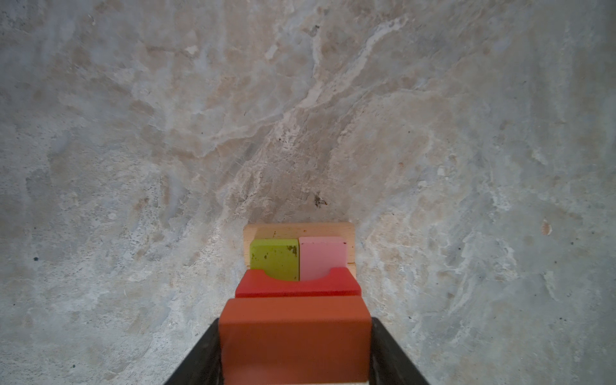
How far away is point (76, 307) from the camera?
0.159 m

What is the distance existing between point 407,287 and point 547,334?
12.1cm

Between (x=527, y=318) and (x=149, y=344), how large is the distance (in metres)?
0.294

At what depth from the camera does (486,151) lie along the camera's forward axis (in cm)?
15.9

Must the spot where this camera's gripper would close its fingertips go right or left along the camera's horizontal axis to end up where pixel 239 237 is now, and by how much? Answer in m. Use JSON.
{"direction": "left", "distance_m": 0.042}

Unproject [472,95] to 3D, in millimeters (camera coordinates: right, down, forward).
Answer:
(126, -75, 155)

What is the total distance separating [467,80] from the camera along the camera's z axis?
154 millimetres

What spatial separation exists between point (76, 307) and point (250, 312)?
0.169 metres

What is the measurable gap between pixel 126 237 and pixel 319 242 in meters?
0.139

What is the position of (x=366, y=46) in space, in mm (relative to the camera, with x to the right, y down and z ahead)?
(48, -105, 151)

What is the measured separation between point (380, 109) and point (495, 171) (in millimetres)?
97

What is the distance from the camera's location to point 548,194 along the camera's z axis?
0.163m

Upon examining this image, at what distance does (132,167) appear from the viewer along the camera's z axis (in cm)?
15.3

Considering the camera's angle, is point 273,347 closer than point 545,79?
Yes

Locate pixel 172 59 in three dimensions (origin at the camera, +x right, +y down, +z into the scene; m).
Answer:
(-0.086, -0.095, 0.148)

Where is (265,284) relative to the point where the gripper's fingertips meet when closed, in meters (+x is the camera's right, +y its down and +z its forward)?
(-0.015, -0.014, 0.015)

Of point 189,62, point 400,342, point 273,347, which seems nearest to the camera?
point 273,347

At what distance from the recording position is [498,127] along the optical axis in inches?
6.20

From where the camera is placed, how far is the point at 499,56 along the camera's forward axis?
0.154 metres

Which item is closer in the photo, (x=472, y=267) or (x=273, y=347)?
(x=273, y=347)

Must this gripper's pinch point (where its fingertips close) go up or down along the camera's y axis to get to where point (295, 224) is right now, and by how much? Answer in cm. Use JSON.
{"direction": "up", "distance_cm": 3.8}

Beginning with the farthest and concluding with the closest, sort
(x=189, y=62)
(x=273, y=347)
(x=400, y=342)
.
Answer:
(x=400, y=342)
(x=189, y=62)
(x=273, y=347)

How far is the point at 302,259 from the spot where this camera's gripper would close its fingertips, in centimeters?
4.2

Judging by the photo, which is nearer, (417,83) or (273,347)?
(273,347)

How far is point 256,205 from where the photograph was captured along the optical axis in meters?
0.157

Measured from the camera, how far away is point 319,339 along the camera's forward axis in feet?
0.253

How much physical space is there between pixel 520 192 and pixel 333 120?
150 mm
